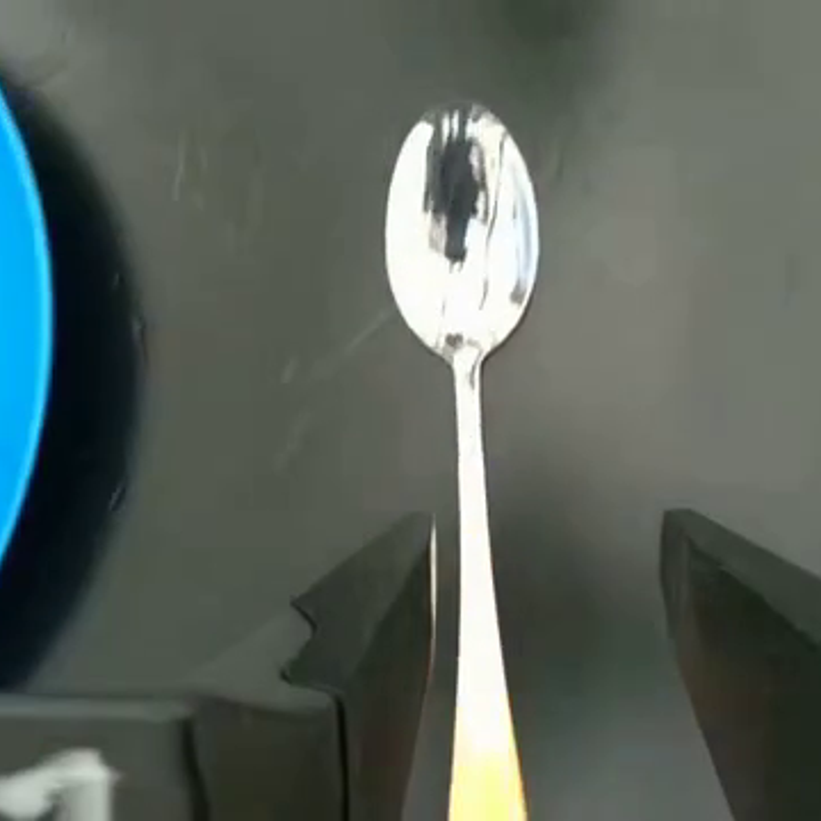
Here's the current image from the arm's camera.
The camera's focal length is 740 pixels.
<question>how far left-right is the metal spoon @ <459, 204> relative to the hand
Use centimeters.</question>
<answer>1.4 centimeters to the left</answer>
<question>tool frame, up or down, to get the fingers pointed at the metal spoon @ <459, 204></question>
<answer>Up</answer>
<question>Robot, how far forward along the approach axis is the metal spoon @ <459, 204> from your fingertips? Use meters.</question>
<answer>Around 0.066 meters</answer>
